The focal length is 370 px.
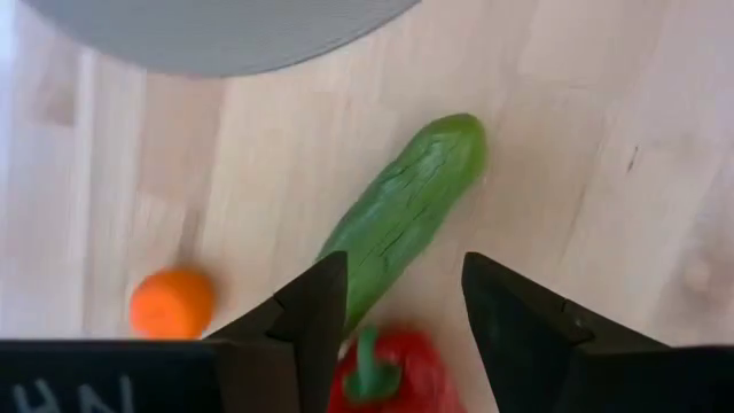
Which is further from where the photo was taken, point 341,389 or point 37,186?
point 37,186

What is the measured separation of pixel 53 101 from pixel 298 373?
0.244 meters

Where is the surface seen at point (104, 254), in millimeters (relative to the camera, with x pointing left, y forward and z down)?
(152, 211, 25)

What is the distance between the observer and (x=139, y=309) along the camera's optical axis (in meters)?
0.193

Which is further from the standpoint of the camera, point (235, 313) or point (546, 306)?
point (235, 313)

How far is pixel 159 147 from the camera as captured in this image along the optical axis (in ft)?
0.659

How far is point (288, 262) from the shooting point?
0.192m

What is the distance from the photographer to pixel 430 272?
0.596ft

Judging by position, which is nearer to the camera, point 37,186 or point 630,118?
point 630,118

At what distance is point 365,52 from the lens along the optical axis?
7.15 inches

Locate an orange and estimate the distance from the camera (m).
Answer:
[172, 301], 0.189 m

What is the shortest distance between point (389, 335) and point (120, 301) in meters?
0.155

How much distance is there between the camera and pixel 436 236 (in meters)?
0.181

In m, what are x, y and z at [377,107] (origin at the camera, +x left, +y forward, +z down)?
(-0.004, 0.182, -0.050)

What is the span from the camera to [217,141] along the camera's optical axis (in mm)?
195

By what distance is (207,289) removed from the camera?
19.8 centimetres

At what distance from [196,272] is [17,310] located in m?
0.123

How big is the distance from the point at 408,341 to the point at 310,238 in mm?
70

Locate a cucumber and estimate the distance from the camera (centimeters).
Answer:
[408, 212], 15.1 centimeters
